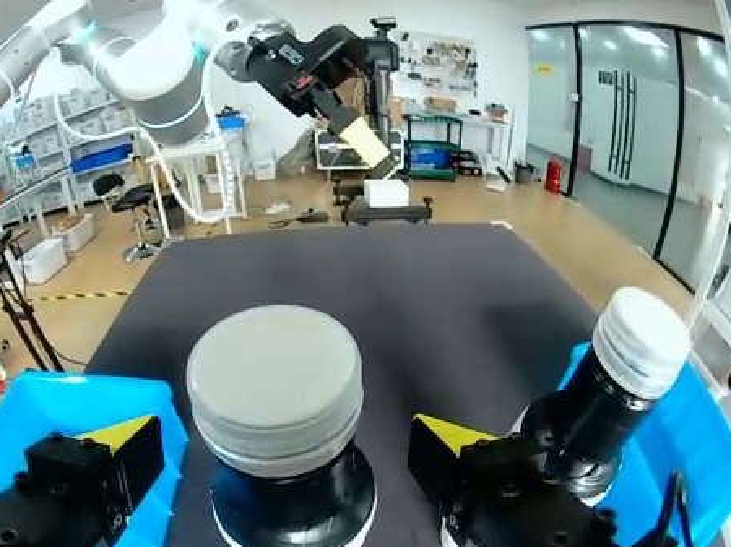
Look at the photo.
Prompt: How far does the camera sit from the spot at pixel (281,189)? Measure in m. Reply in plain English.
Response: The spot at pixel (281,189) lies at roughly 3.36 metres from the camera.

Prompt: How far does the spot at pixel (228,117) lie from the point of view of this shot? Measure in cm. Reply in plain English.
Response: In this image, the depth of the spot at pixel (228,117) is roughly 277 centimetres.

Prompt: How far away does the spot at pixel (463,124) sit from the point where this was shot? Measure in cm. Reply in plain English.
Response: The z-distance from the camera to the spot at pixel (463,124) is 409 centimetres.

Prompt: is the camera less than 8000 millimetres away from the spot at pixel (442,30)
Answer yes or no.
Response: yes

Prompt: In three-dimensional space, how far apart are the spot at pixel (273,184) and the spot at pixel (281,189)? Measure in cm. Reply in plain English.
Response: The real-world distance between the spot at pixel (273,184) and the spot at pixel (281,189) is approximately 23 centimetres.

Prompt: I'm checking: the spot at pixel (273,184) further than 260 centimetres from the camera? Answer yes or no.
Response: yes

